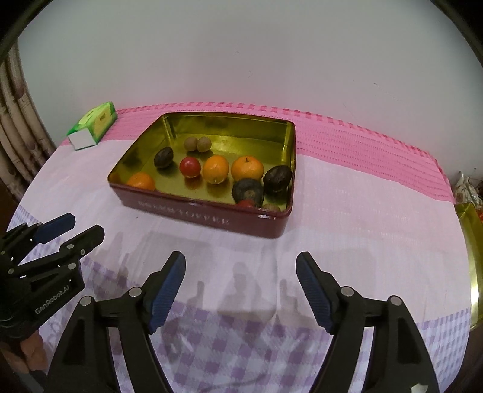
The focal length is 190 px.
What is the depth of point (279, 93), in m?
0.343
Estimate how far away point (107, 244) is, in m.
0.198
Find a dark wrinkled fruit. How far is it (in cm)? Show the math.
Location: (245, 189)
Edge pixels: (232, 188), (264, 194)
Size in pixels = √((264 − 232)² + (194 − 188)²) = 33 px
Real size ≈ 3.7 cm
Depth = focal length × real size / size in pixels = 190 × 3.7 / 33 = 21.3 cm
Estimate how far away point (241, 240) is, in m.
0.203
